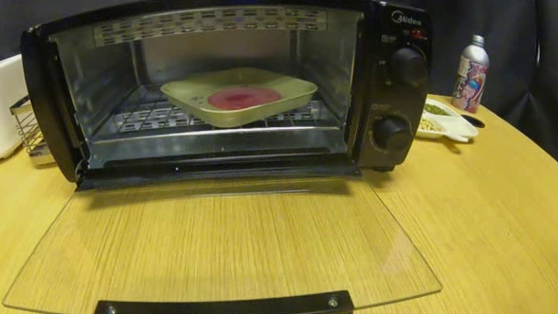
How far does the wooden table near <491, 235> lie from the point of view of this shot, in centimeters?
Approximately 23 cm
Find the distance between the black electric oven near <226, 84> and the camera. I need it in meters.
Approximately 0.35 m
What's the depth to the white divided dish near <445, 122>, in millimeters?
Approximately 416 mm
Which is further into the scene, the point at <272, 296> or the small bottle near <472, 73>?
The small bottle near <472, 73>
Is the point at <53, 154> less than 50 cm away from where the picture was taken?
Yes
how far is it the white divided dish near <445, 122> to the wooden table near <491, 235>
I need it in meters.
Approximately 0.24 m
